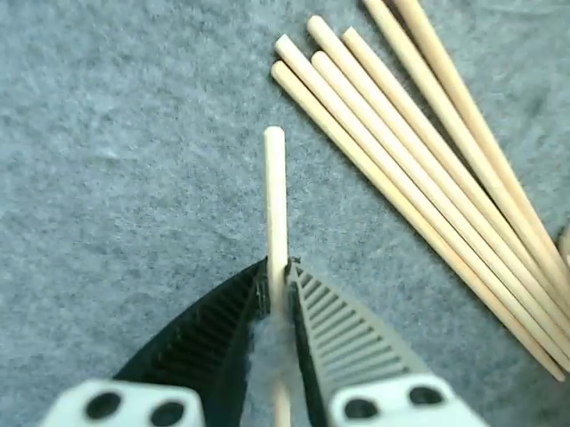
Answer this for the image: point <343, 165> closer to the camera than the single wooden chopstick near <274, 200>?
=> nope
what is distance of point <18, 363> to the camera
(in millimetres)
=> about 169 mm
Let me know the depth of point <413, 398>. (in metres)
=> about 0.075 m
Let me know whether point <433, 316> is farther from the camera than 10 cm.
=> yep
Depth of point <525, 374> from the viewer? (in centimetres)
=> about 18.8 cm
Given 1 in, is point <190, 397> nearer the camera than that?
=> nope
